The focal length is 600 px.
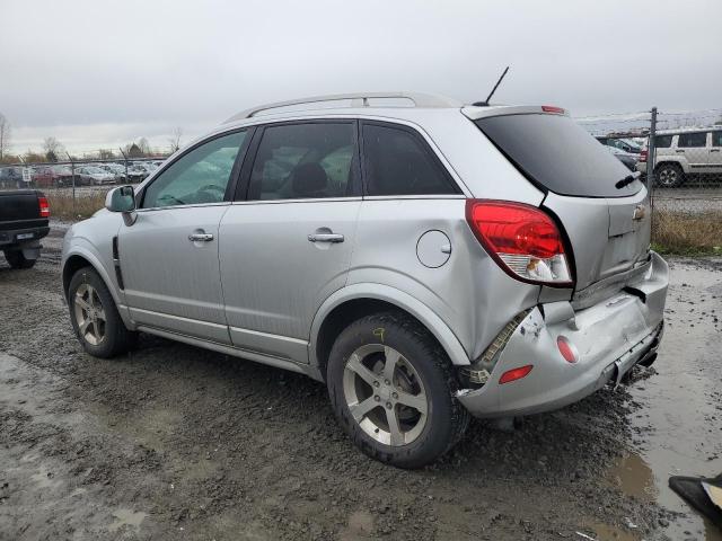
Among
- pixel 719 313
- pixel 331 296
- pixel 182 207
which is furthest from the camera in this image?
pixel 719 313

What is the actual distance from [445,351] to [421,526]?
755 millimetres

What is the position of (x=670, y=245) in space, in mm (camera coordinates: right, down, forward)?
(4116, -337, 7945)

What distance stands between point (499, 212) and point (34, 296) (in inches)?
250

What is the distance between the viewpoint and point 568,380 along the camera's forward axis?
2.54m

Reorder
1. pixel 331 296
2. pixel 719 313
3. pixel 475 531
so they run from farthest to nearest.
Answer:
pixel 719 313 > pixel 331 296 > pixel 475 531

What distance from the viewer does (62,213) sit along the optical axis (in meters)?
17.1

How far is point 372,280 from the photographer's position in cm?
283

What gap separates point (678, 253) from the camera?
306 inches

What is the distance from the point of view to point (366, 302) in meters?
2.98

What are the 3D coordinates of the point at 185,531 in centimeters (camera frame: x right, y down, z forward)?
(-75, 112, 257)

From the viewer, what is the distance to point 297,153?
3.44m

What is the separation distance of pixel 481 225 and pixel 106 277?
3081 mm

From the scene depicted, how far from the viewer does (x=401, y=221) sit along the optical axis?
2777 mm

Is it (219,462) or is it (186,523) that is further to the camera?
(219,462)

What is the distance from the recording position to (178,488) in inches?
113

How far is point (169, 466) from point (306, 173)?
1713mm

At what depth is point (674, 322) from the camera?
16.8ft

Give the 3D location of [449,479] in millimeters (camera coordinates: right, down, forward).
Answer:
(429, 1014, 2896)

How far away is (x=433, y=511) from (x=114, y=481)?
1564 mm

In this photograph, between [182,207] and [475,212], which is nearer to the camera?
[475,212]

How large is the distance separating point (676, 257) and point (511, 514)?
6133mm
